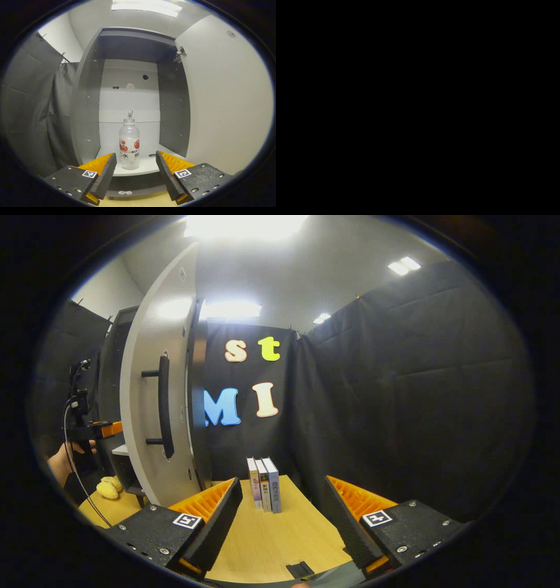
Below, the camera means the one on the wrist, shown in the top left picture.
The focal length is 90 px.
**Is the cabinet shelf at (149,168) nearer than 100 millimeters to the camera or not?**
no

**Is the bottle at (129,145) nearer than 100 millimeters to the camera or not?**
no

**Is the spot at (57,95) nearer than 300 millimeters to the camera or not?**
no

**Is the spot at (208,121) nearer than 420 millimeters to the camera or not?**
yes

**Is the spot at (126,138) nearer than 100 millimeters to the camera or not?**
no

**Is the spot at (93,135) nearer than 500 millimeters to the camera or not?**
yes

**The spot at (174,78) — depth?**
382 millimeters

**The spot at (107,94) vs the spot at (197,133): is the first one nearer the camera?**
no

